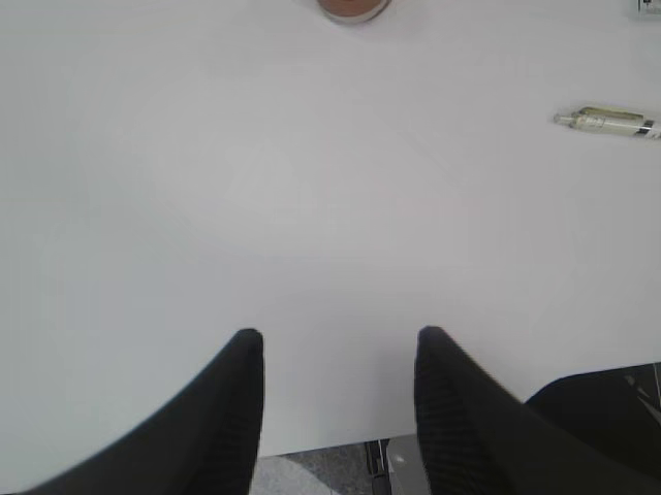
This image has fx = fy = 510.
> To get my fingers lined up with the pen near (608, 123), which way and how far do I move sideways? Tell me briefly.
Something like 18.0 centimetres to the right.
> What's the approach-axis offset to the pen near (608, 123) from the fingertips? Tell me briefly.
Approx. 24.4 centimetres.
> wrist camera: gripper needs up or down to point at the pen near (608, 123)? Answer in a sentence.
Shift up.
